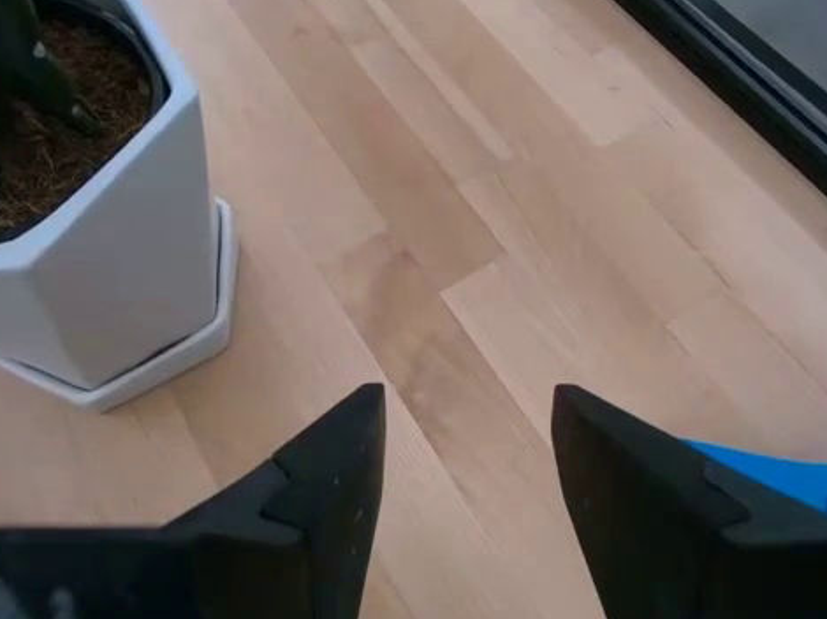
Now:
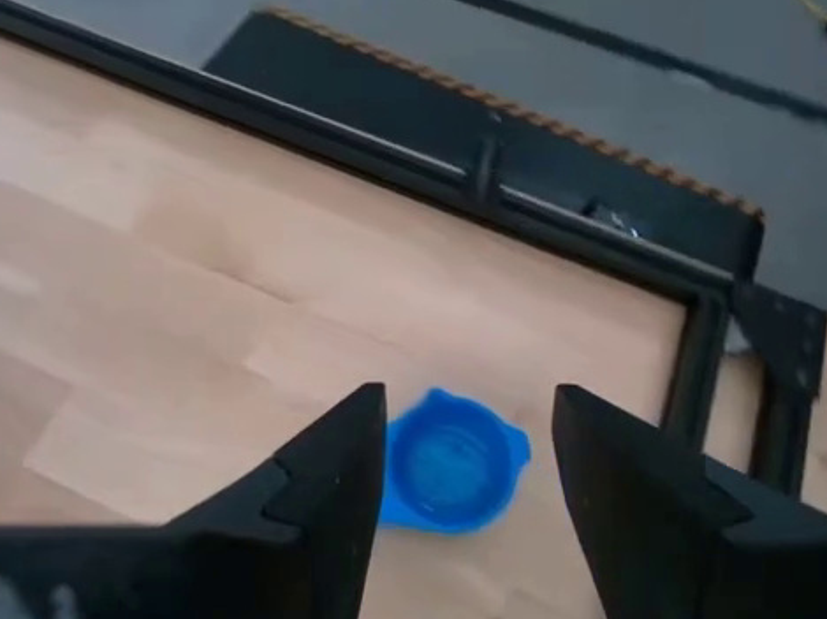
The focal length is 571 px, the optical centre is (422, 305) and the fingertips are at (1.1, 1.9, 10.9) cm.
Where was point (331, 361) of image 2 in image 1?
[752, 365]
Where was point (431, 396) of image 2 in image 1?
out of view
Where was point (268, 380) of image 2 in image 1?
[685, 351]
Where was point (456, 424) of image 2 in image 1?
out of view
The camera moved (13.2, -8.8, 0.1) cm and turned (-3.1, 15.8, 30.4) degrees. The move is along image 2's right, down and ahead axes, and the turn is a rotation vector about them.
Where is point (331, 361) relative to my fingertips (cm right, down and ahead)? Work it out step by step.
Same point in image 1: (752, 365)
Lens distortion: small
With the camera's turn undone = (752, 365) rotated by (3.1, -15.8, -30.4) degrees = (553, 212)
Shift in x = 553 - 331 = 222 px
Pixels from centre = 553 - 422 = 131 px
Depth = (focal length · move right - pixels from centre · move ahead) / shift = (571 · 13.2 - 131 · 0.1) / 222 = (7537.2 - 13.1) / 222 = 7524.1 / 222 = 33.9 cm
Right of the camera = (x - centre x) · depth / focal length = (331 - 422) · 33.9 / 571 = -5.4 cm
Down from the camera = (y - centre y) · depth / focal length = (361 - 305) · 33.9 / 571 = 3.3 cm
From the fingertips = (right, down, depth) - fingertips = (-5.4, 3.3, 33.9) - (1.1, 1.9, 10.9) = (-6.5, 1.4, 23.0) cm
Between the fingers? no
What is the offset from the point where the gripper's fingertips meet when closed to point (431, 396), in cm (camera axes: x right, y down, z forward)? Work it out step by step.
Same point in image 1: out of view, so can't triangulate
Depth by eye ≈ 29.3 cm
Right of the camera = (x - centre x) · depth / focal length = (431 - 422) · 29.3 / 571 = 0.5 cm
Down from the camera = (y - centre y) · depth / focal length = (396 - 305) · 29.3 / 571 = 4.7 cm
From the fingertips = (right, down, depth) - fingertips = (0.5, 4.7, 29.3) - (1.1, 1.9, 10.9) = (-0.6, 2.8, 18.4) cm
Between the fingers? no
